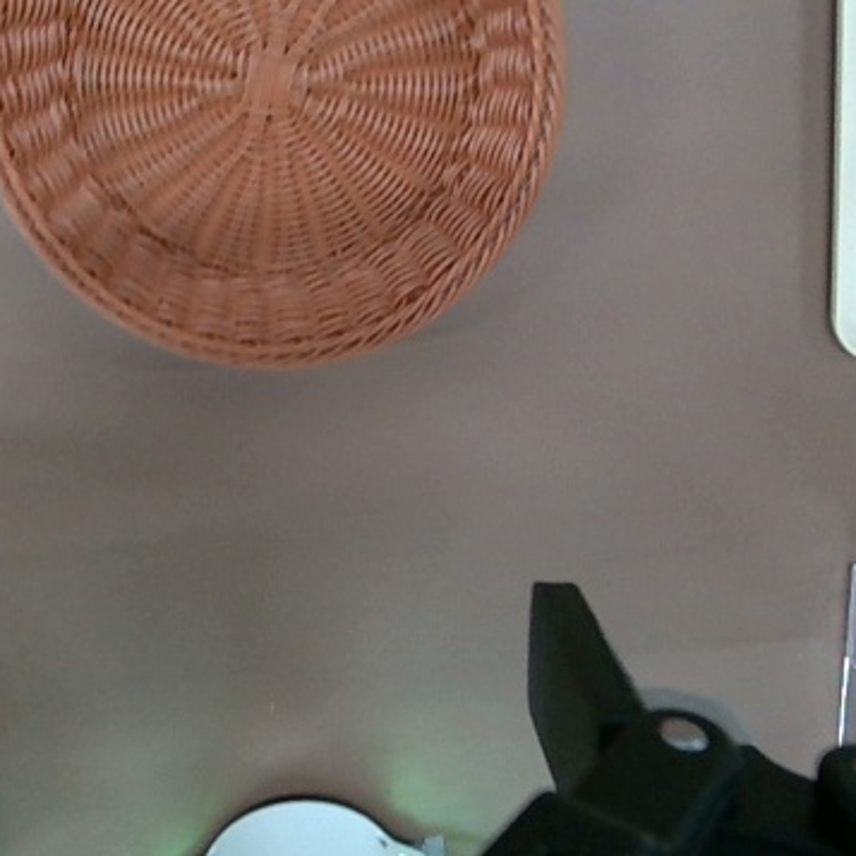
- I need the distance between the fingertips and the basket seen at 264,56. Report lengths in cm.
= 37
